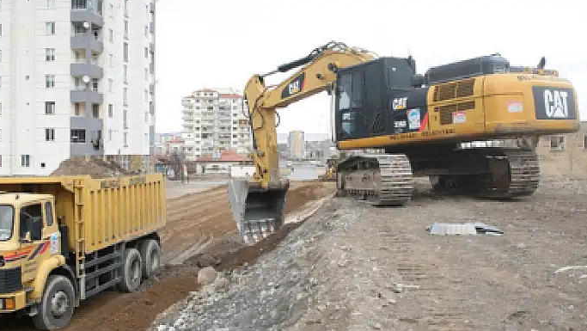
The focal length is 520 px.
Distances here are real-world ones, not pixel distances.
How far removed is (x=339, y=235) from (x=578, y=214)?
5290 mm

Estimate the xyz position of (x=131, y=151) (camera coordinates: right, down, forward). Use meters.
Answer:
(-15.88, -1.35, 51.12)

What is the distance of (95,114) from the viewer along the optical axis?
4619 centimetres

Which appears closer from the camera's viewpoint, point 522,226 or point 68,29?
point 522,226

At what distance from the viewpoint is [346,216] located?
10.6 meters

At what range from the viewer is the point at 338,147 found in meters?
13.6

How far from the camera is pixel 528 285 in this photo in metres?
5.90

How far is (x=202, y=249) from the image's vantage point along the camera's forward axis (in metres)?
17.6

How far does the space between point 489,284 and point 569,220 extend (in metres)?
4.84

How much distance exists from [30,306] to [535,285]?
7.11 metres

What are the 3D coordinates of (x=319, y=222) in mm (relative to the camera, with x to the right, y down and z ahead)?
(567, 1247, 11435)

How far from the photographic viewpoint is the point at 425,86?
12.2 m

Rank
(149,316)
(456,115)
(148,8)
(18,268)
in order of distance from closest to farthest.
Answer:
(18,268), (149,316), (456,115), (148,8)

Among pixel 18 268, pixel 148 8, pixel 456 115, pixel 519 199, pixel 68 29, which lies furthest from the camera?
pixel 148 8

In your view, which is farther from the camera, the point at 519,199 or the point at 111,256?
the point at 519,199

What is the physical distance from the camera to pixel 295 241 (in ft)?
35.4

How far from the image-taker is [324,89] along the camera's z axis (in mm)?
13993

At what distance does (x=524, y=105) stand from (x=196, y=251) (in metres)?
11.4

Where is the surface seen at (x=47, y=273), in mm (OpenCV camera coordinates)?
(-3808, 1678, 8048)

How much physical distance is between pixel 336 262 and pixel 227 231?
47.6 feet

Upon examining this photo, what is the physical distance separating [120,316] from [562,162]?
31.9 m

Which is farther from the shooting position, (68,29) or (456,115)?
(68,29)

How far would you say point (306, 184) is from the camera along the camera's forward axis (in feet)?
136
